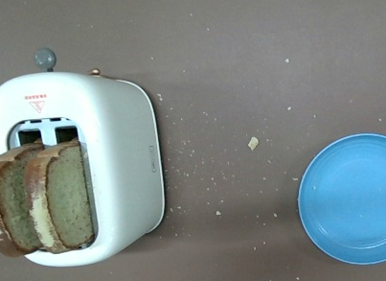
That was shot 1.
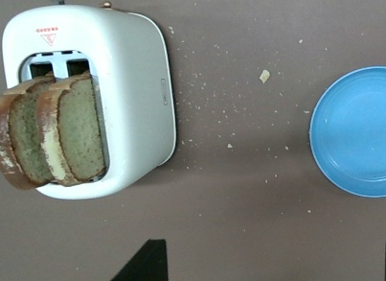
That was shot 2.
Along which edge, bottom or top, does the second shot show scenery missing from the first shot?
Bottom.
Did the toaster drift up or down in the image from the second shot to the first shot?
Down.
